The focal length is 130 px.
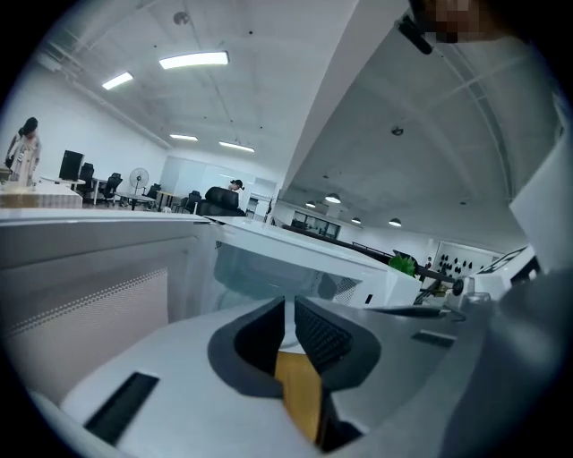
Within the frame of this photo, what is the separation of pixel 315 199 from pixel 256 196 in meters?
2.513

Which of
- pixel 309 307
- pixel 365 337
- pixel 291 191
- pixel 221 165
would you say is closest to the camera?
pixel 365 337

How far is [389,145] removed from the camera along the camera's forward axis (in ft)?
6.434

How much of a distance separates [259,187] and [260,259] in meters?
4.687

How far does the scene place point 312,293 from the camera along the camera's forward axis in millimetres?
434

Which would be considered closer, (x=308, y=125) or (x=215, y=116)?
(x=308, y=125)

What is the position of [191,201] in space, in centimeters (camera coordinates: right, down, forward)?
(-307.3, -90.1, 375.1)

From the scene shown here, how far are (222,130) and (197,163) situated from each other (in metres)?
1.532

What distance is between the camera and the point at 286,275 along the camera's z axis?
468mm

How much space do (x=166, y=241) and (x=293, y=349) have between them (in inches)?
12.32

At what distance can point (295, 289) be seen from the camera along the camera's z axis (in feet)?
1.567

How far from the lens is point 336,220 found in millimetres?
5713

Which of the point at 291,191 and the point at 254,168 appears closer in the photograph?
the point at 254,168

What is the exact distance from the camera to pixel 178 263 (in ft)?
0.448

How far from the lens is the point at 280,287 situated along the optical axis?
0.471 m

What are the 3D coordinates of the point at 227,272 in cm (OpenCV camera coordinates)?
(-18.1, 13.1, 38.4)

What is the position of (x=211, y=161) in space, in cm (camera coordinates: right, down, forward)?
(-263.6, -239.5, 407.2)

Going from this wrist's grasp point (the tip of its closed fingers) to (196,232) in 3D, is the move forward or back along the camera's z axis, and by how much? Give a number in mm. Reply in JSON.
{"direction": "forward", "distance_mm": 44}

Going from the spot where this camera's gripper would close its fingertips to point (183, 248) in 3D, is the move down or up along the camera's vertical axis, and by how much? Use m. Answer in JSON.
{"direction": "up", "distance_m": 0.031}

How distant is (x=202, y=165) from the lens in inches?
156.50

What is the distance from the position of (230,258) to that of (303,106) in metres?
2.950

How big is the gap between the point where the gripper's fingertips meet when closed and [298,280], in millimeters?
388

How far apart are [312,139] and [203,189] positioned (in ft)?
13.282

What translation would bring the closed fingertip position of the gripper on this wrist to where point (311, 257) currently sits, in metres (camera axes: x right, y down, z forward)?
(0.030, -0.010, 0.101)

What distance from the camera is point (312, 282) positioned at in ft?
1.517

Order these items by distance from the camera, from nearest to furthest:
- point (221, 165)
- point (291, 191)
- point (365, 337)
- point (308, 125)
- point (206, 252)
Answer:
point (365, 337), point (206, 252), point (308, 125), point (221, 165), point (291, 191)

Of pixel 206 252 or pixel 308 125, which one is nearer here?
pixel 206 252
